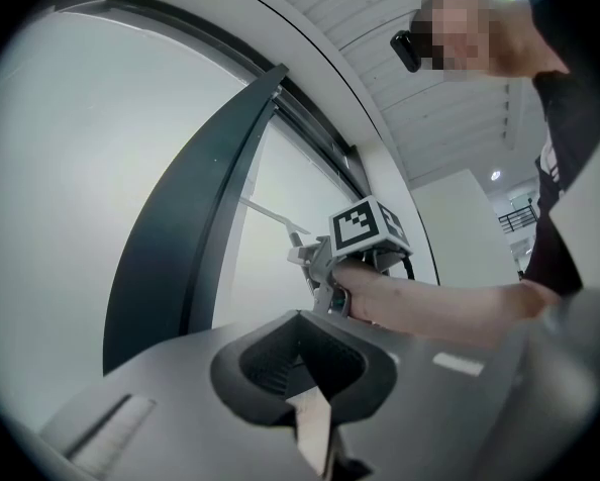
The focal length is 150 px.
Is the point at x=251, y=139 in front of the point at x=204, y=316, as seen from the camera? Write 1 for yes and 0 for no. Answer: 0
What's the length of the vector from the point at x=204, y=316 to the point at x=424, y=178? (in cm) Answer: approx 278.8 cm
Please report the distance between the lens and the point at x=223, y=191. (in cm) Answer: 22.4 cm from the camera.
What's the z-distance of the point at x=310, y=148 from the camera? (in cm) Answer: That's 60.1 cm.
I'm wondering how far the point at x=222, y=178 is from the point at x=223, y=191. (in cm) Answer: Straight line: 3.0 cm.
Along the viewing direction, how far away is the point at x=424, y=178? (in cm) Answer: Estimated at 182.0 cm.
